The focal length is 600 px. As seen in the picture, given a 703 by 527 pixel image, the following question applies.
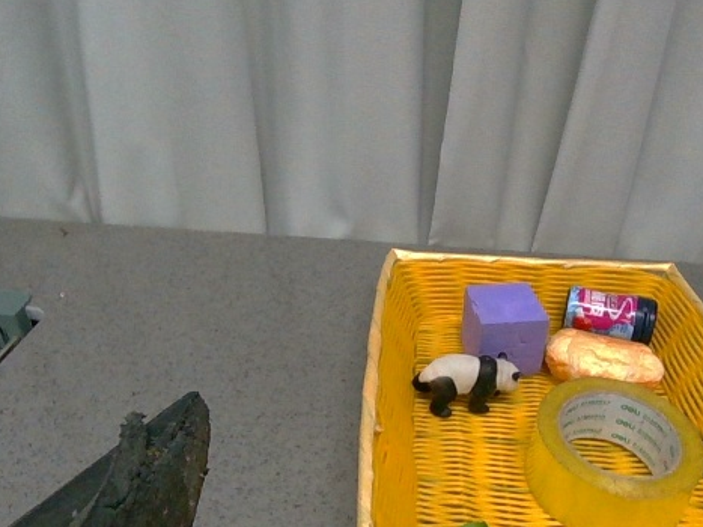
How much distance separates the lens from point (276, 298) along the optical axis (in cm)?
63.1

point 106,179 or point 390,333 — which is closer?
point 390,333

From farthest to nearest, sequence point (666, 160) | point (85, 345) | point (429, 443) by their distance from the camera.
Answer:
1. point (666, 160)
2. point (85, 345)
3. point (429, 443)

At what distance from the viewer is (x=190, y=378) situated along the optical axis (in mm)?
524

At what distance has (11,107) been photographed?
2.321ft

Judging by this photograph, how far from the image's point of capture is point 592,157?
645mm

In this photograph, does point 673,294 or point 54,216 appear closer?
point 673,294

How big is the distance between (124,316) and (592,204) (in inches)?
20.45

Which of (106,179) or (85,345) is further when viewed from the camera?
(106,179)

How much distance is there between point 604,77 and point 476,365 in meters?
0.340

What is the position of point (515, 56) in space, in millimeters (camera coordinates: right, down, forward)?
(166, -209, 609)

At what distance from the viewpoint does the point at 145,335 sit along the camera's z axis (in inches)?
22.77

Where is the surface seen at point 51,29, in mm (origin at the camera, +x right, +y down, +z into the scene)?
(-316, -247, 677)

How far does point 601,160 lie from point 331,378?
1.253 ft

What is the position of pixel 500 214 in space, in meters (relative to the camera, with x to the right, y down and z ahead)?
(0.177, -0.058, 0.707)

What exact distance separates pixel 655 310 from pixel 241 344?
1.239 ft

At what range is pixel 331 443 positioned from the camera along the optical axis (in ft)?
1.500

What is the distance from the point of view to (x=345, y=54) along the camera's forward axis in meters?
0.635

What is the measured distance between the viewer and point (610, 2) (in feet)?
1.849

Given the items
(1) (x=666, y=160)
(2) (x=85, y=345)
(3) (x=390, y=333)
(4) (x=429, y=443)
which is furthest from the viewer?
(1) (x=666, y=160)

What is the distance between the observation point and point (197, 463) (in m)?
0.093

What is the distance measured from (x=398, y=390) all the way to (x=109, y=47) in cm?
48.1

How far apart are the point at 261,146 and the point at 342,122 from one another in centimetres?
10.2
